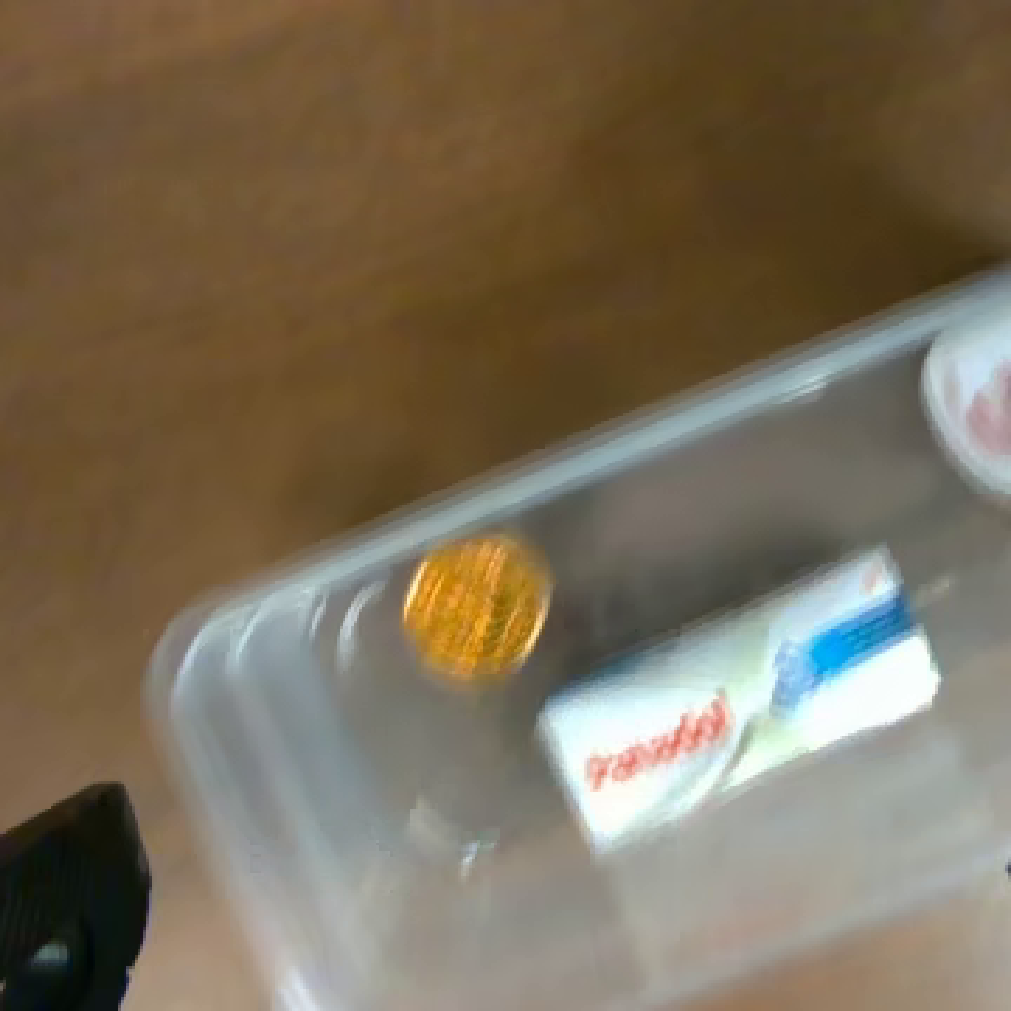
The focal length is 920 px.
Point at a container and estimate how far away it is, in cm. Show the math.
Location: (425, 894)
Endpoints: (735, 377), (946, 888)
Size in pixels = sqrt((946 - 735)^2 + (888 - 377)^2) = 553 px
Physical size ≈ 19.9 cm
Depth = focal length * physical size / size in pixels = 920 * 19.9 / 553 = 33.1 cm
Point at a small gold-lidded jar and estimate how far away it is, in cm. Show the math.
Location: (481, 588)
Endpoints: (441, 673), (509, 537)
Size in pixels = sqrt((509 - 441)^2 + (673 - 537)^2) = 152 px
Physical size ≈ 4.4 cm
Depth = focal length * physical size / size in pixels = 920 * 4.4 / 152 = 26.6 cm
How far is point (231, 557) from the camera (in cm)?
30.9
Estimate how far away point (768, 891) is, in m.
0.32
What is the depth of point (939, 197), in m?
0.32
